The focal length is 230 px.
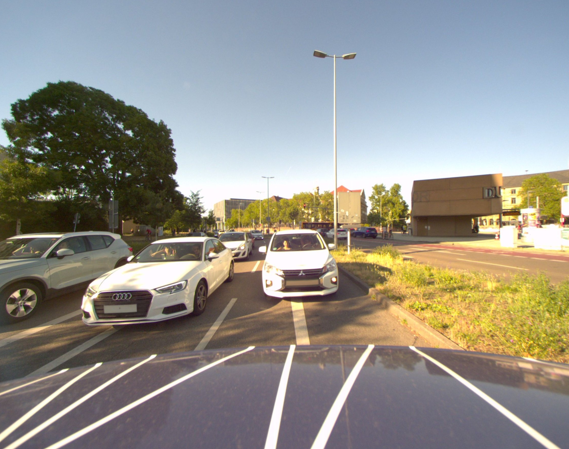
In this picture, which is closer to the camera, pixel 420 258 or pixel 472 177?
pixel 420 258

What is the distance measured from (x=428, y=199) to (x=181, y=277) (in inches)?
1290

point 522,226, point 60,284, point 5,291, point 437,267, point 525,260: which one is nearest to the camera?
point 5,291

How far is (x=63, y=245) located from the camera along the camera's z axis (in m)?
5.61

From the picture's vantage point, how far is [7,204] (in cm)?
977

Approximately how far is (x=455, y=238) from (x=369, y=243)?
12698 millimetres

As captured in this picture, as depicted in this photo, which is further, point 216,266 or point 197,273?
point 216,266

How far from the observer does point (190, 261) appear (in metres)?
5.67

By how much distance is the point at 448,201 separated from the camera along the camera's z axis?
2829 cm

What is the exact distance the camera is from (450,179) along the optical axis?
28247 millimetres

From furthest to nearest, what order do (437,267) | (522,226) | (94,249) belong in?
(522,226), (437,267), (94,249)

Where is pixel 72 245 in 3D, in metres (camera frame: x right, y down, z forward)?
(-5.09, 0.53, 5.81)

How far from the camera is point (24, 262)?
18.9ft

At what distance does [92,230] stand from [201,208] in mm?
18229

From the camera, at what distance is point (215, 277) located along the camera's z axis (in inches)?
208

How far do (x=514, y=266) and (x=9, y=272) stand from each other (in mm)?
14784

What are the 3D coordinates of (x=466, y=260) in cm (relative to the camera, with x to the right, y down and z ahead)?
(859, 173, 1056)

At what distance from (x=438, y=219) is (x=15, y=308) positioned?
38.2 meters

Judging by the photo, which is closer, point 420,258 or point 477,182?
point 420,258

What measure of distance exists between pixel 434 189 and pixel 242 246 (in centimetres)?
2817

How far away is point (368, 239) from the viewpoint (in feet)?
94.9

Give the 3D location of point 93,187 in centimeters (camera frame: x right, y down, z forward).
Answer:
(-2121, -404, 2679)

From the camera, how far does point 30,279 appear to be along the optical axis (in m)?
4.60
